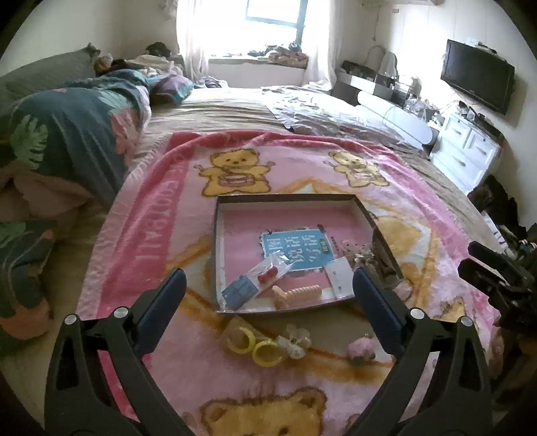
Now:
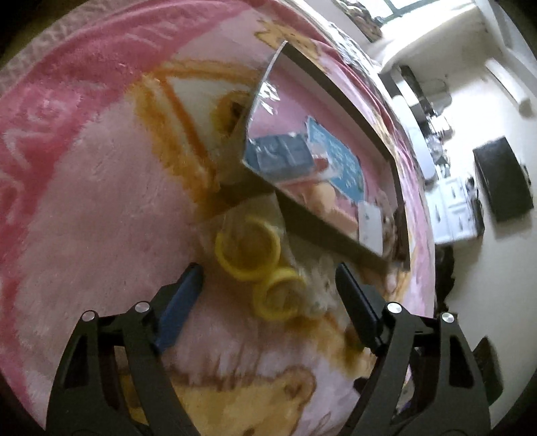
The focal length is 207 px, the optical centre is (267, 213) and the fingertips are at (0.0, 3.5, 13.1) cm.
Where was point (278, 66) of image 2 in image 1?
[226, 213]
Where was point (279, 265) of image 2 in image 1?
[256, 342]
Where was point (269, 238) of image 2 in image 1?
[245, 334]
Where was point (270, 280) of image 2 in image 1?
[254, 350]
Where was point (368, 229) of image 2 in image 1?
[339, 280]
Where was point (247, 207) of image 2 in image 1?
[231, 324]
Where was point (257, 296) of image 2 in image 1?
[255, 358]
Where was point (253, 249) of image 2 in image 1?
[242, 339]
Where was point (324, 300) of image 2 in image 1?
[293, 348]
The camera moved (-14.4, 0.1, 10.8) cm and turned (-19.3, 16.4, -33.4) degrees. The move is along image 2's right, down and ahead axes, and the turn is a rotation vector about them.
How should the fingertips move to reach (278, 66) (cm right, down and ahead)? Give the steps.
In image 1: (226, 213)
Lens distortion: significant, but it mostly cancels in the depth
With the camera's turn undone = (226, 213) rotated by (19.3, -16.4, 33.4) degrees = (186, 93)
Shift in x = 186 - 278 = -92 px
Pixels from centre = 186 - 267 = -81 px
Depth = (focal length · move right - pixels from centre · move ahead) / shift = (207 · (-14.4) - (-81) · 10.8) / (-92) = (-2980.8 - (-874.8)) / (-92) = -2106 / (-92) = 22.9 cm
Right of the camera ≈ 1.4 cm
Down from the camera ≈ -20.0 cm
Offset = (right, down, depth) - fingertips = (1.4, -20.0, 22.9) - (0.0, 3.5, 13.1) = (1.4, -23.5, 9.8) cm
Would closing now pinch that exact spot? no
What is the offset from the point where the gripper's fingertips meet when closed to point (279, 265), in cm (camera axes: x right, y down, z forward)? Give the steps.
In image 1: (256, 342)
Lens distortion: too large to triangulate
Depth ≈ 11.6 cm
Right of the camera = (x - centre x) · depth / focal length = (279 - 267) · 11.6 / 207 = 0.7 cm
Down from the camera = (y - centre y) · depth / focal length = (265 - 213) · 11.6 / 207 = 2.9 cm
Offset = (right, down, depth) - fingertips = (0.7, 2.9, 11.6) - (0.0, 3.5, 13.1) = (0.7, -0.6, -1.5) cm
Would closing now pinch that exact spot? yes
